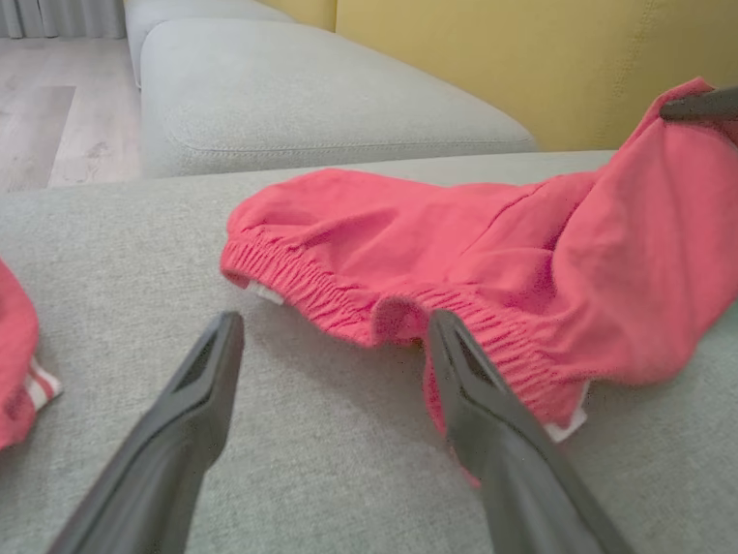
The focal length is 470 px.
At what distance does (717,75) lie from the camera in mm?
734

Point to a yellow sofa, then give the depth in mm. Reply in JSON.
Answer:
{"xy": [546, 7], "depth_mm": 777}

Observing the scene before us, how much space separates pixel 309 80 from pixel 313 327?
0.600 metres

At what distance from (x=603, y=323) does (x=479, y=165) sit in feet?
0.964

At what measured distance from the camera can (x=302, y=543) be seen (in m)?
0.139

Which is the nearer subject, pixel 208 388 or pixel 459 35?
pixel 208 388

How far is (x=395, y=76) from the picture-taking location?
0.852 meters

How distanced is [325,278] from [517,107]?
770 millimetres

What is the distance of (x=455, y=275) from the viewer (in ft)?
0.644

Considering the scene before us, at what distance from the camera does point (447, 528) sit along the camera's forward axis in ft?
0.491

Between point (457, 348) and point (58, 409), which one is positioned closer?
point (457, 348)

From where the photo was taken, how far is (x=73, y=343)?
0.187 meters

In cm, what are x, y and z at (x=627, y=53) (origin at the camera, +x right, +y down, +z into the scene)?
(36.1, -31.3, 68.5)

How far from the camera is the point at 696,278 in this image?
0.839 ft

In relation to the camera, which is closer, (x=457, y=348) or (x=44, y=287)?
(x=457, y=348)

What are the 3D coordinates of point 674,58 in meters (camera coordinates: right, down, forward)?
(0.432, -0.309, 0.693)

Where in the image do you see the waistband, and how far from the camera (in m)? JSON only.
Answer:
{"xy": [334, 291], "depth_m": 0.187}

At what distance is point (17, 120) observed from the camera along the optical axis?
4.903 ft

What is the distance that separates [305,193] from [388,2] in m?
1.149
